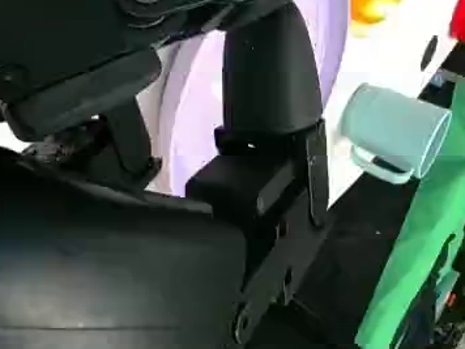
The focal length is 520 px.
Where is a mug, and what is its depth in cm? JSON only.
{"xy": [395, 133], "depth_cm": 52.3}
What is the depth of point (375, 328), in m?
0.846
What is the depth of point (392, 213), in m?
0.985
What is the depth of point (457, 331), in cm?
416.8
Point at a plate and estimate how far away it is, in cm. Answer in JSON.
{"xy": [178, 115], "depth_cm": 27.5}
